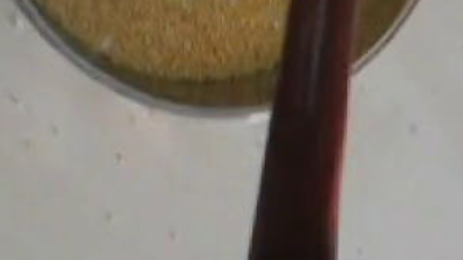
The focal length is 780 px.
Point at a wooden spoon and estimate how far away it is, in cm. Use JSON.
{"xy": [294, 251], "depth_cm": 11.0}
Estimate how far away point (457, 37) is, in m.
0.338
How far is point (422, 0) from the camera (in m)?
0.325
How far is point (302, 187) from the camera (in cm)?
10.9
